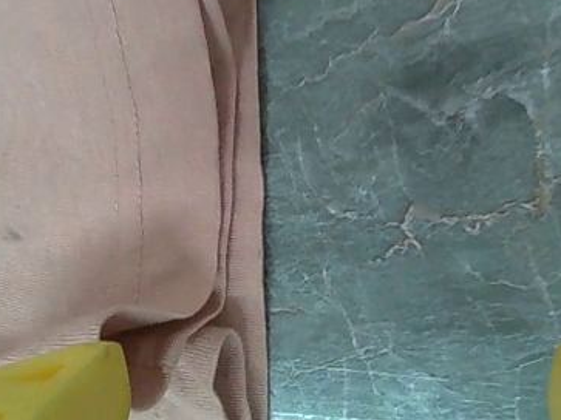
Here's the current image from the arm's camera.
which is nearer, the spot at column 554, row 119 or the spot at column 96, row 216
the spot at column 554, row 119
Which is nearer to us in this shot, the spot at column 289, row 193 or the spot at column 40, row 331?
the spot at column 289, row 193
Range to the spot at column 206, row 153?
14.3 cm
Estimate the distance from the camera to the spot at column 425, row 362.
14.4 cm
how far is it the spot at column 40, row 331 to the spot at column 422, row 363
9.8 cm
